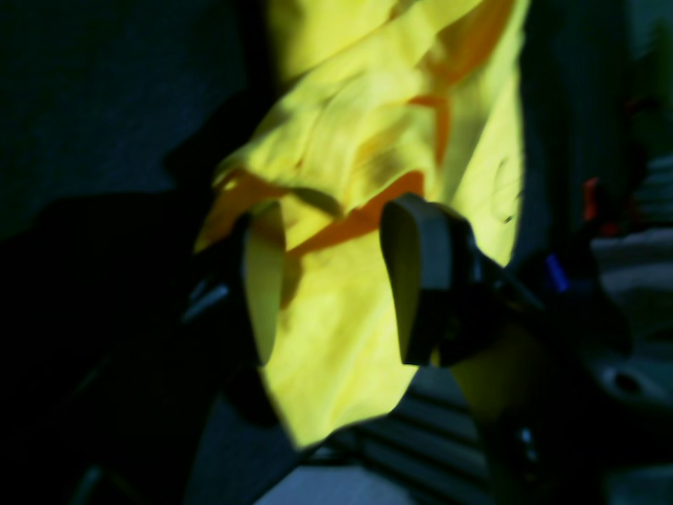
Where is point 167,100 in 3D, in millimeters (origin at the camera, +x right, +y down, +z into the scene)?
(-68, -61, 156)

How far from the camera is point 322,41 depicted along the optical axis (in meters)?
0.15

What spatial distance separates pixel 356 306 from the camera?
0.534 ft

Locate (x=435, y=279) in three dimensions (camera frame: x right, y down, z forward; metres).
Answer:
(0.021, 0.006, 0.080)

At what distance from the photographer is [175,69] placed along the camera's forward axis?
0.522 feet

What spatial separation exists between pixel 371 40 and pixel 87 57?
108mm

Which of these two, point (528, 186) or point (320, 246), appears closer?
point (320, 246)

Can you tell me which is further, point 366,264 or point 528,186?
point 528,186

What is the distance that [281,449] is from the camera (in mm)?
181

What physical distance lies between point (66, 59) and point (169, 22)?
1.71 inches

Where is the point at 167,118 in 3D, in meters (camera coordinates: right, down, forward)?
(-0.068, -0.054, 0.156)

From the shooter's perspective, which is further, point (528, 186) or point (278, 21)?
point (528, 186)

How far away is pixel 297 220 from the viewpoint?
14.5cm

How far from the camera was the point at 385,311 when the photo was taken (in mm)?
167

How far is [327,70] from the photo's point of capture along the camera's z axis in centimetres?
15.0

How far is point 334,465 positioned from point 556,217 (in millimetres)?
356

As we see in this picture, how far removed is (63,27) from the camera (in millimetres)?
135

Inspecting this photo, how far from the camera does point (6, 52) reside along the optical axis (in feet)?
0.41

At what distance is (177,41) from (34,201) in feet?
0.28

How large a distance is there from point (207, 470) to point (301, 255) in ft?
0.32

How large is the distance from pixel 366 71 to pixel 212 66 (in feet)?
0.22
